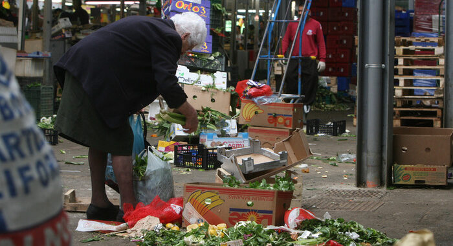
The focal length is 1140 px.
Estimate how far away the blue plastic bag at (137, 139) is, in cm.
911.7
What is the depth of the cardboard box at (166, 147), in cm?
1518.0
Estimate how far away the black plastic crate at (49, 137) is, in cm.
1695.3
